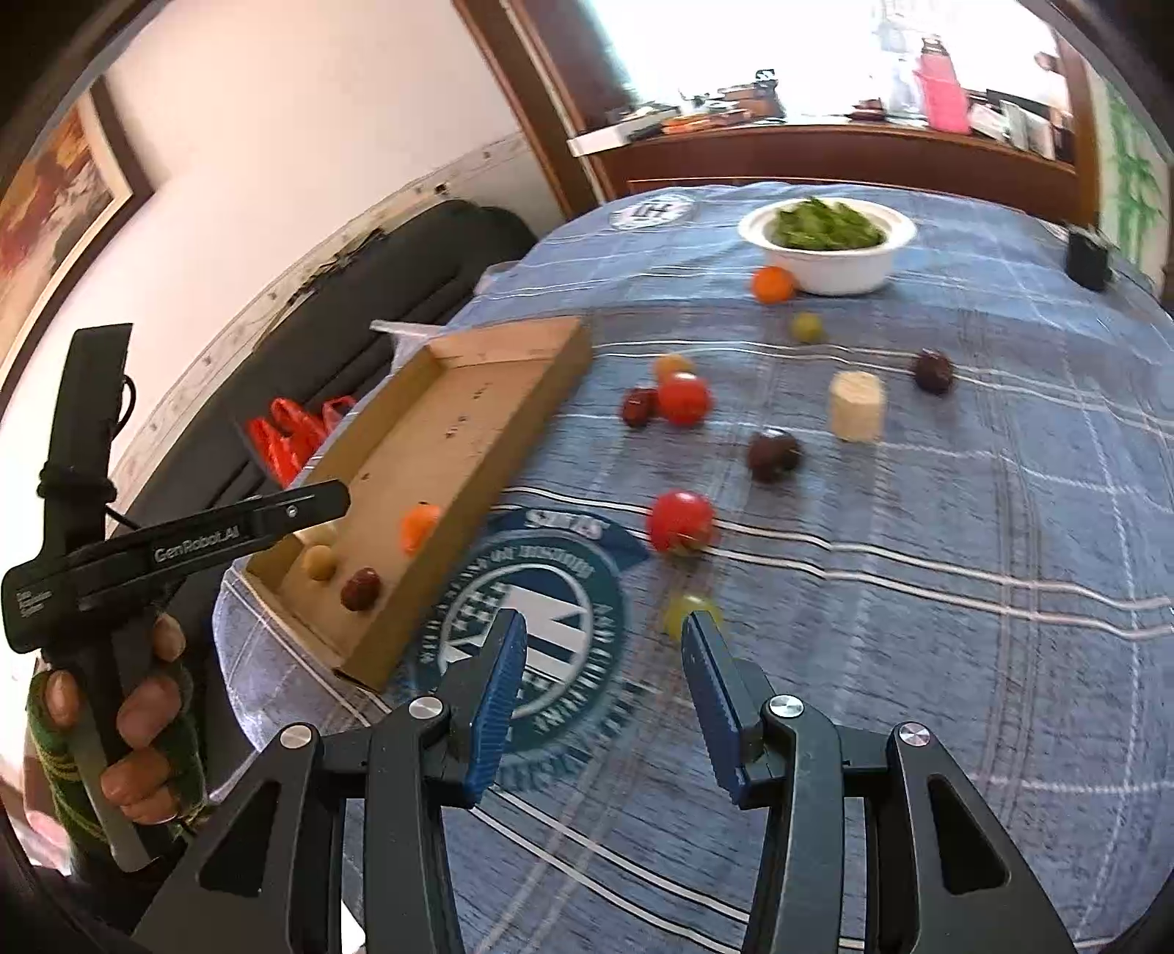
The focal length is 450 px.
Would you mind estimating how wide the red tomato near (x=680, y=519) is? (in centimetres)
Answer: 3.1 centimetres.
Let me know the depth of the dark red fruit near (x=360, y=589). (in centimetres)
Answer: 25.7 centimetres.
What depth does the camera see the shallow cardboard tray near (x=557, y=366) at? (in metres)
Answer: 0.310 metres.
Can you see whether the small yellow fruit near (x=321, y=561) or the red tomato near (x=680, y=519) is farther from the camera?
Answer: The small yellow fruit.
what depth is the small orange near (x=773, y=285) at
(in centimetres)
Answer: 29.8 centimetres.
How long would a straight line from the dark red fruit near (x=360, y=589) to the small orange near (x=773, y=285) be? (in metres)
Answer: 0.364 metres.
